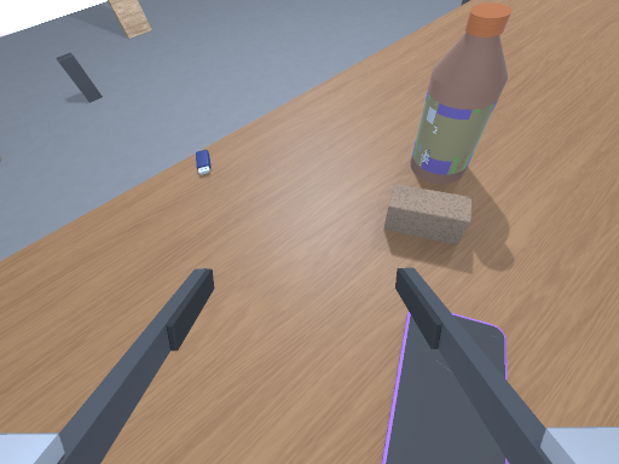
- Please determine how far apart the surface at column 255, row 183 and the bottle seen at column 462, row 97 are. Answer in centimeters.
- Looks like 24.1 cm.
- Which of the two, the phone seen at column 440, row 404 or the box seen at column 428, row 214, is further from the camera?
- The box, I'd say.
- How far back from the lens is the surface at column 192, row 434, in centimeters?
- Its depth is about 22.4 cm.
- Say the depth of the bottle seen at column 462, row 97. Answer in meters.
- The depth is 0.258 m.
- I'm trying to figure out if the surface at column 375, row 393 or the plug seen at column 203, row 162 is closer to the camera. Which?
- The surface at column 375, row 393 is the nearer one.
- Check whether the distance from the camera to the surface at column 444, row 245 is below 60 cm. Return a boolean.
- True
